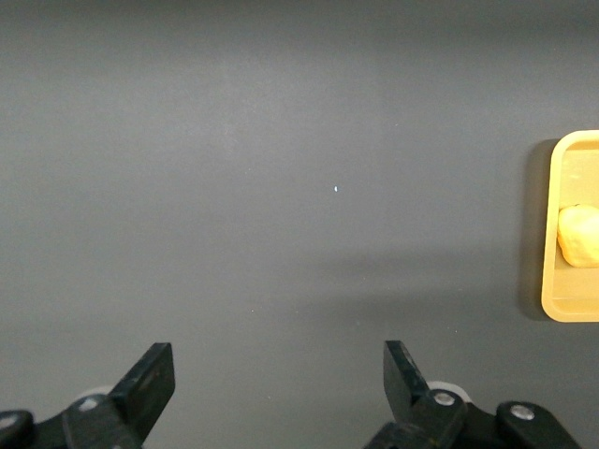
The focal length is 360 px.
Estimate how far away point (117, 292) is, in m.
0.552
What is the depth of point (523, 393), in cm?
55.6
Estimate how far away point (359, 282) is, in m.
0.538
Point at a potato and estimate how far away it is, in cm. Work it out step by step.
Pixel: (581, 234)
Endpoints: (577, 205), (577, 267)
Apparent span = 267 - 205 = 62 px
True span: about 8.4 cm
Depth = focal length * true span / apparent span = 360 * 8.4 / 62 = 48.8 cm
